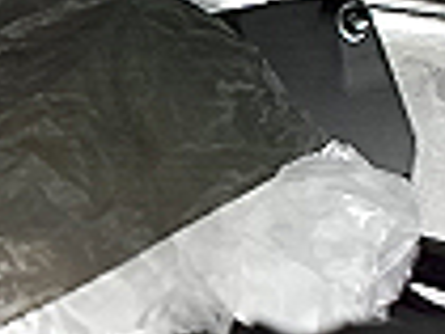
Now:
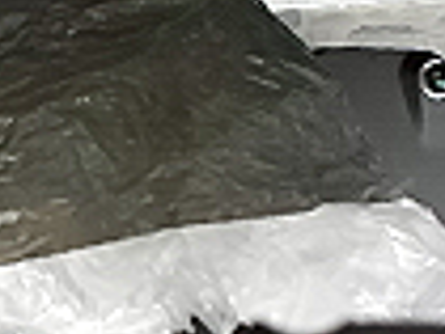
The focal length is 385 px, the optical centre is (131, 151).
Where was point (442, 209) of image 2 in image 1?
[378, 136]
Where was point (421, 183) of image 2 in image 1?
[358, 116]
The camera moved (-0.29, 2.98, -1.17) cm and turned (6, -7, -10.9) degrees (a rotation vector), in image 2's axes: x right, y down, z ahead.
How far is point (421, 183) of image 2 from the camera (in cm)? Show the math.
Match in image 1: (358, 116)
Lens distortion: small
With the camera's turn undone = (358, 116) rotated by (-6, 7, 10.9) degrees = (426, 207)
Parallax in y = 207 − 183 = 24 px
Pixels from centre = 207 − 151 = 56 px
Depth = (focal length × move down − pixels from centre × move ahead) / parallax = (385 × 2.98 − 56 × (-1.17)) / 24 = (1147.3 − (-65.52)) / 24 = 1212.82 / 24 = 50.5 cm
